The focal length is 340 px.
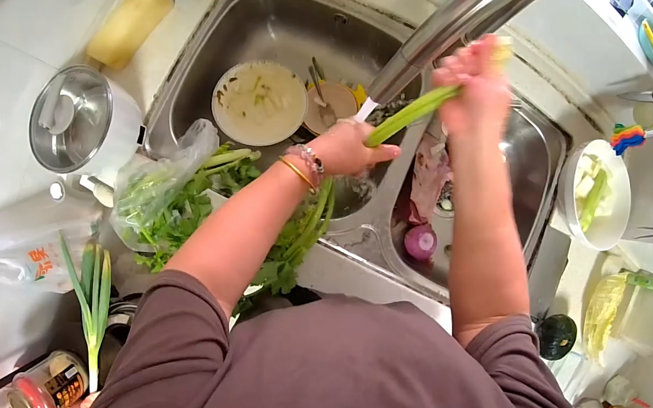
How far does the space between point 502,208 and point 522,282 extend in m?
0.085

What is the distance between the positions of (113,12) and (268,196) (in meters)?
0.459

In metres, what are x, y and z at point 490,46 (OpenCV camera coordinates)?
(0.175, -0.162, 0.294)

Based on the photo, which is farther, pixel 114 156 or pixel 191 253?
pixel 114 156

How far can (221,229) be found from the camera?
325mm

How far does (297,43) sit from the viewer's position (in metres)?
0.716

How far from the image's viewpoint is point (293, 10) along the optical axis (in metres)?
0.698

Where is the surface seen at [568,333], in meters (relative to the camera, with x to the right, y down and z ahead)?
(0.486, 0.243, 0.502)

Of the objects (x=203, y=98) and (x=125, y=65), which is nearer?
(x=125, y=65)

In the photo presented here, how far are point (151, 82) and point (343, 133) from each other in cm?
36.7

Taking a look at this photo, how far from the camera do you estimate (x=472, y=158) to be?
319 mm

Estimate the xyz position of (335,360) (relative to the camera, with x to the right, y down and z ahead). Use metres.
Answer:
(0.010, 0.122, 0.246)

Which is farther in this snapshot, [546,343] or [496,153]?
[546,343]

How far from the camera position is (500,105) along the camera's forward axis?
0.305 m

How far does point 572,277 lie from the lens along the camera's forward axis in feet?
1.896

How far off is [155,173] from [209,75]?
0.821 ft

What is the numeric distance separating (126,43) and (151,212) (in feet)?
1.006

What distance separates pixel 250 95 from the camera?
656 millimetres

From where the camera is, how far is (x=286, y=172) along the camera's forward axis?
1.233ft

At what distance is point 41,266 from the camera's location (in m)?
0.435

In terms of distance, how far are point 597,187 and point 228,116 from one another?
2.507 ft
